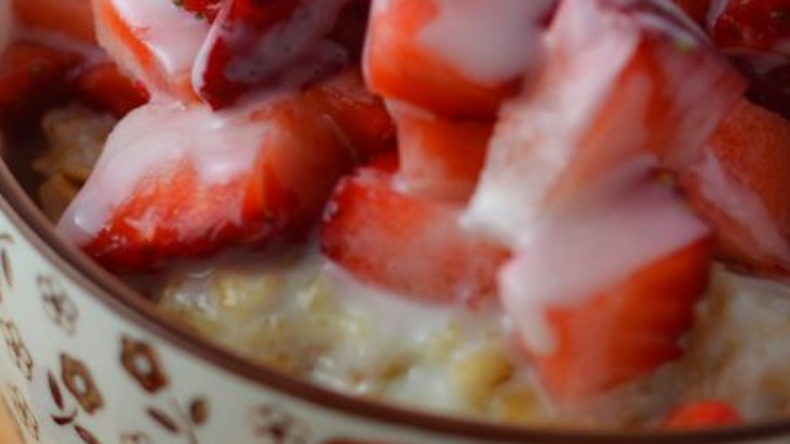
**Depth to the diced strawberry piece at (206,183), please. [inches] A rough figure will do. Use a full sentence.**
The camera sees the diced strawberry piece at (206,183) at a depth of 12 inches.

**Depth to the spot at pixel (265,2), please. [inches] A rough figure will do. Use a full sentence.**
The depth of the spot at pixel (265,2) is 12 inches.

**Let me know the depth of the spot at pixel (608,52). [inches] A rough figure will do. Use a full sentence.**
The z-distance from the camera to the spot at pixel (608,52) is 11 inches.

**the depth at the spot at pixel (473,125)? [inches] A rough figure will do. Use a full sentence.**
The distance between the lens and the spot at pixel (473,125) is 12 inches.

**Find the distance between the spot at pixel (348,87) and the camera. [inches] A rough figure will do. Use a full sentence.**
The distance from the camera to the spot at pixel (348,87) comes out to 12 inches.

